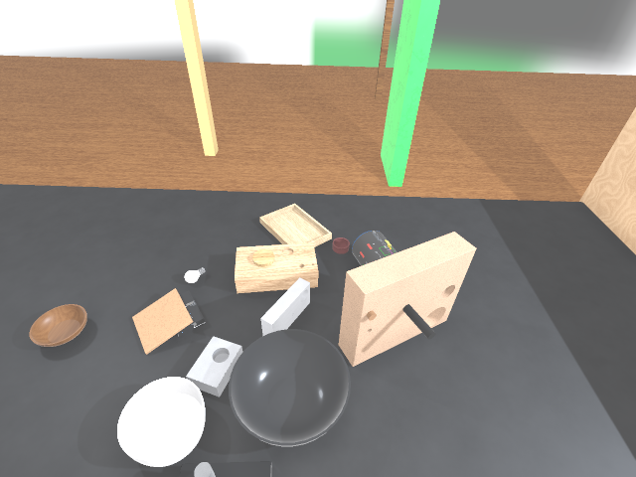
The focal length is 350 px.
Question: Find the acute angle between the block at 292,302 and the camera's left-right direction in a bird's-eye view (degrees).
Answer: 57

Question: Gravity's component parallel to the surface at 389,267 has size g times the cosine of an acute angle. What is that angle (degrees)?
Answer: 90

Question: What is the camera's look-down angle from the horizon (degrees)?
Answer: 40

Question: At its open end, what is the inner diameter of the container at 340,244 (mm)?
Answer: 32

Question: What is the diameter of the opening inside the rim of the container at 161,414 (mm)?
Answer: 101

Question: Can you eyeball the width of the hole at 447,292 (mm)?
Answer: 30

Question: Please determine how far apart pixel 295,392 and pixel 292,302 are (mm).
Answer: 138

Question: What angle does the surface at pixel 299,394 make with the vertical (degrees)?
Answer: 90

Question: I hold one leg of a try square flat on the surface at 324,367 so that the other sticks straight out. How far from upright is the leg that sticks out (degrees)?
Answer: 50

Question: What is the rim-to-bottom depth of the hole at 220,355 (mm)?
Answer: 15

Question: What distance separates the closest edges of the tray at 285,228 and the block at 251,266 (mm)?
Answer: 8

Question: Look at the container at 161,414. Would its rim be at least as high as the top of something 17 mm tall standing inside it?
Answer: Yep

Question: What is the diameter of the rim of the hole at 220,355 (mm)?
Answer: 26

